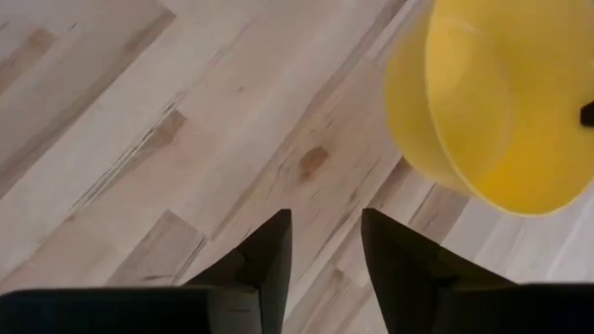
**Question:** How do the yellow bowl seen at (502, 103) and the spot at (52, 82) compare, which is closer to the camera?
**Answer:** Weighing the yellow bowl seen at (502, 103) against the spot at (52, 82) for camera distance, the nearer is the yellow bowl seen at (502, 103).

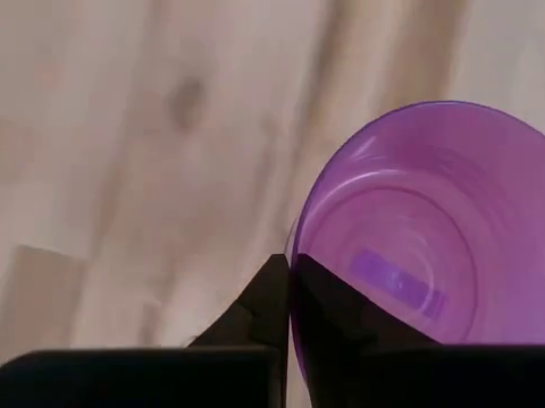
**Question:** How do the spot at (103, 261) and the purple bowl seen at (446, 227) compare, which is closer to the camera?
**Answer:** Weighing the spot at (103, 261) against the purple bowl seen at (446, 227) for camera distance, the nearer is the purple bowl seen at (446, 227).

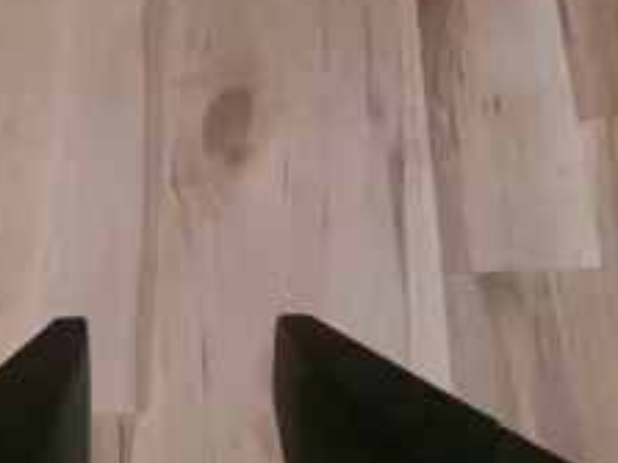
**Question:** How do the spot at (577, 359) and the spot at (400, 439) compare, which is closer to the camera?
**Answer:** Weighing the spot at (577, 359) against the spot at (400, 439) for camera distance, the nearer is the spot at (400, 439).

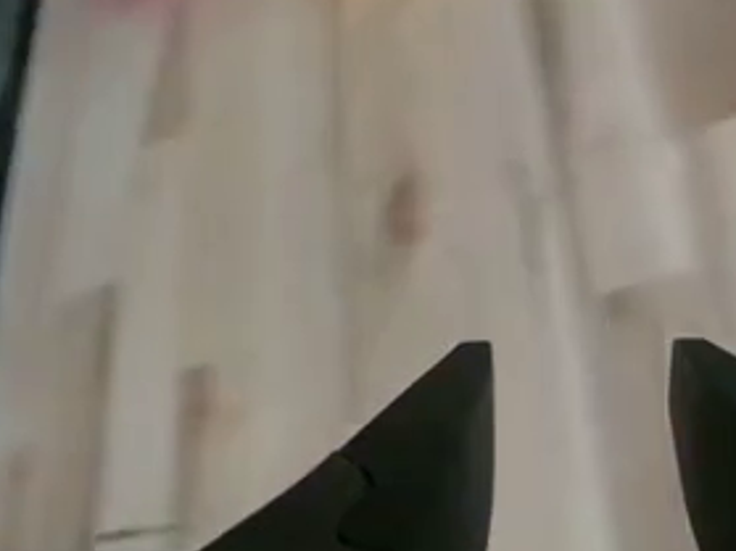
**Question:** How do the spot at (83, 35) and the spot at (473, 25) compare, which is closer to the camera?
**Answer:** Weighing the spot at (83, 35) against the spot at (473, 25) for camera distance, the nearer is the spot at (473, 25).

